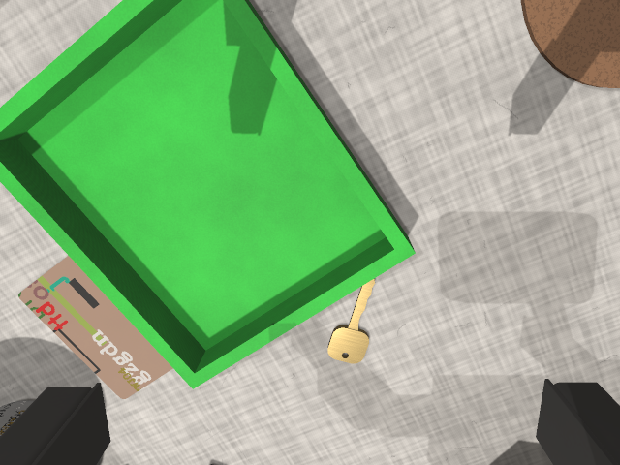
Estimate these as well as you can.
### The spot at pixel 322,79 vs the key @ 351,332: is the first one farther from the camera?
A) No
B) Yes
A) No

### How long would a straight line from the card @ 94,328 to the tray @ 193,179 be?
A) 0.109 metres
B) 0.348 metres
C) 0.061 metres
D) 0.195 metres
A) 0.109 metres

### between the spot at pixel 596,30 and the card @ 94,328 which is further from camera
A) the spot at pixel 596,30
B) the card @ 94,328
B) the card @ 94,328

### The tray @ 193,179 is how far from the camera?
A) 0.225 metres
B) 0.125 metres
A) 0.225 metres

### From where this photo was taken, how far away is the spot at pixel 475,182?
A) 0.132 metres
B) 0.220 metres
B) 0.220 metres

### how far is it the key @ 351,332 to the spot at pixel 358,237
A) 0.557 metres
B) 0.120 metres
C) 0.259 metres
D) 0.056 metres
D) 0.056 metres

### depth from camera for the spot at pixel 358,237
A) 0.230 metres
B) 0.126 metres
A) 0.230 metres

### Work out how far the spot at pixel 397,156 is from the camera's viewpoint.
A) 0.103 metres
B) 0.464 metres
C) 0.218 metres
C) 0.218 metres

